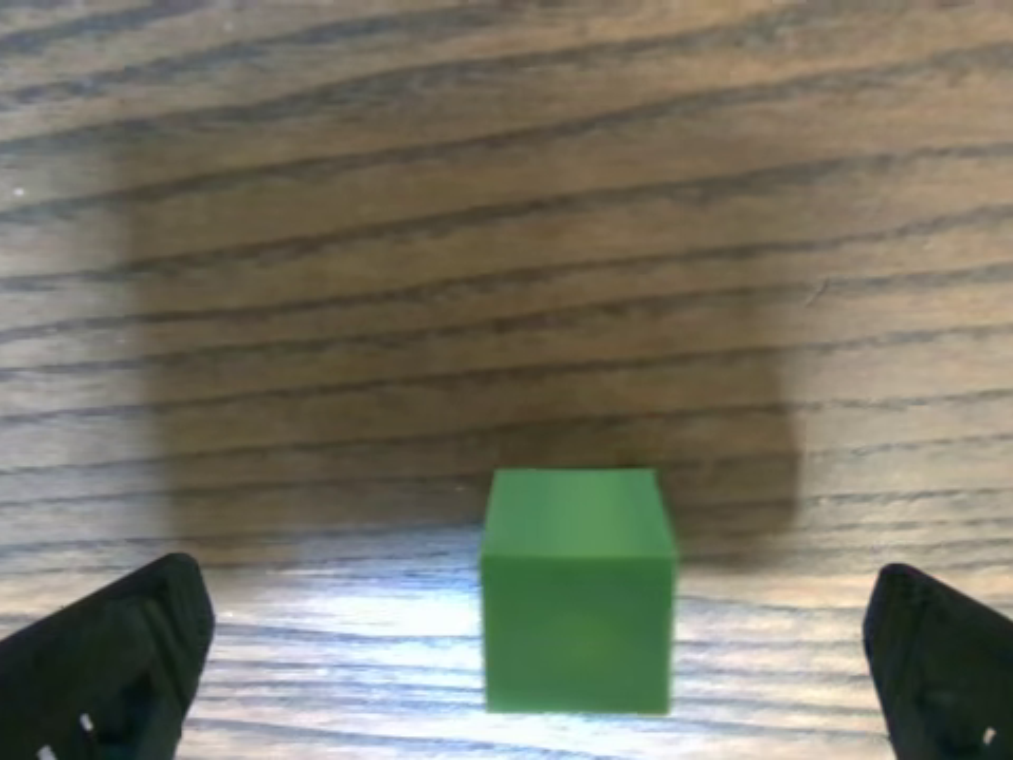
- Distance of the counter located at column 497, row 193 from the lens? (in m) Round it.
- Depth: 0.10 meters.
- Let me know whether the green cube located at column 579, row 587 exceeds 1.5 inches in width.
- No
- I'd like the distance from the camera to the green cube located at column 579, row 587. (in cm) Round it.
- That's 9 centimeters.
